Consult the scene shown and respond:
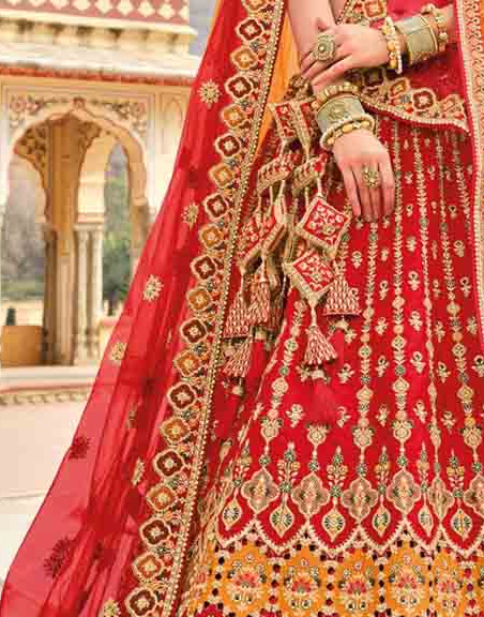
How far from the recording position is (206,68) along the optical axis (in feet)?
7.09

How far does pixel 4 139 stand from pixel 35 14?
3.21 feet

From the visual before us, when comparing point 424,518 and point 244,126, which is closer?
point 424,518

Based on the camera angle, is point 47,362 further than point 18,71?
Yes

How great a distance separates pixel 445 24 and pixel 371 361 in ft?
1.74

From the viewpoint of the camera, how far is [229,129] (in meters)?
2.15

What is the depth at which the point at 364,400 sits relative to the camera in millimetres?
1859

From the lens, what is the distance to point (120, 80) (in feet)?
34.8

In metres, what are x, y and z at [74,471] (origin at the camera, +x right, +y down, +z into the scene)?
(-0.25, 0.24, 2.10)

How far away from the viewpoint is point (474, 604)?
5.86ft

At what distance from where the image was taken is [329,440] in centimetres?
184

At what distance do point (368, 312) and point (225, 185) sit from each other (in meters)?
0.36

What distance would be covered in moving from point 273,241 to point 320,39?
305 millimetres

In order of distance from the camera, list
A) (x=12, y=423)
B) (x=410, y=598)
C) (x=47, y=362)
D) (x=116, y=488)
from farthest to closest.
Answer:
1. (x=47, y=362)
2. (x=12, y=423)
3. (x=116, y=488)
4. (x=410, y=598)

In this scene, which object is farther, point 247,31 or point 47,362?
point 47,362

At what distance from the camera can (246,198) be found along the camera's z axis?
2.13 metres

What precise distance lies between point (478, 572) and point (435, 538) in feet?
0.24

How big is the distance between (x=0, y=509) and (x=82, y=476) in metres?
2.44

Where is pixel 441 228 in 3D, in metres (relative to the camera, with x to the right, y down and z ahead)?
(0.29, -0.11, 1.98)

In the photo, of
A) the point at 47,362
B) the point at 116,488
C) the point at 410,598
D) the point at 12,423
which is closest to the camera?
the point at 410,598

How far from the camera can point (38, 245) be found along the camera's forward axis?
107 feet

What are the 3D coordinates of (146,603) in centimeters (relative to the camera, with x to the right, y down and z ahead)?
(-13, 41, 196)

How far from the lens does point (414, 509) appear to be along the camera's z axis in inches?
70.5
